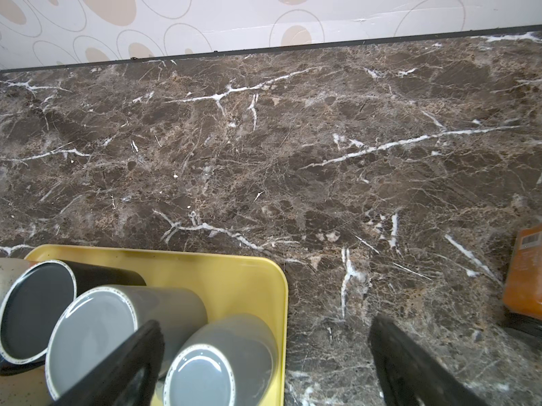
If a tool must reach the mug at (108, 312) from the side facing the orange jar, is that right or left, from the camera's view? Answer: Right
If the wrist camera were aimed at the orange jar, which way should it pan to aim at the mug, left or right? Answer: Left
